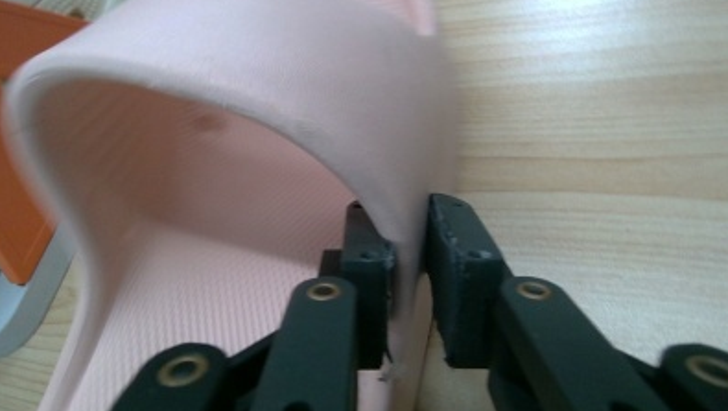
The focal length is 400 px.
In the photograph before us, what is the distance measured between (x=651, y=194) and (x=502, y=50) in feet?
0.27

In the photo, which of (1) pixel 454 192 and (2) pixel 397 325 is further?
(1) pixel 454 192

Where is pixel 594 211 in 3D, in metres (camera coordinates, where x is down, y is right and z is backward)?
(0.002, 0.074, -0.126)

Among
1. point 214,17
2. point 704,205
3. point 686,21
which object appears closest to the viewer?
point 214,17

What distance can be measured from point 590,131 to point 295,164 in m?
0.12

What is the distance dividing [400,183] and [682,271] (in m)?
0.09

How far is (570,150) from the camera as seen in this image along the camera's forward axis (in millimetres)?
136

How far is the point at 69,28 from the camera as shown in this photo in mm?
190

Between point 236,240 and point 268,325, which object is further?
point 236,240

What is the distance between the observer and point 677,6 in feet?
0.48

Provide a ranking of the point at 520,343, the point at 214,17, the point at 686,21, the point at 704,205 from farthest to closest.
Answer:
the point at 686,21 → the point at 704,205 → the point at 214,17 → the point at 520,343

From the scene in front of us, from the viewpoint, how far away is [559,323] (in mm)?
60

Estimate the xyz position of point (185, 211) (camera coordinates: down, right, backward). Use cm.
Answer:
(0.2, -7.4, -16.8)

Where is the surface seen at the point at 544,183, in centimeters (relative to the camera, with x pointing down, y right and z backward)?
(-0.8, 6.1, -13.5)

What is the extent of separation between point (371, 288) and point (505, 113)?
0.10m

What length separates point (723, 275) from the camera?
108 mm

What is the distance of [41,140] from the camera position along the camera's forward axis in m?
0.10

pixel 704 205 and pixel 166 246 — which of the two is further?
pixel 166 246

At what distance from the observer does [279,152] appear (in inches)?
6.94

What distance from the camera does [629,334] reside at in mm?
109

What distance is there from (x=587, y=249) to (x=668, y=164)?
38 mm

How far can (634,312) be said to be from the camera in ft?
0.36
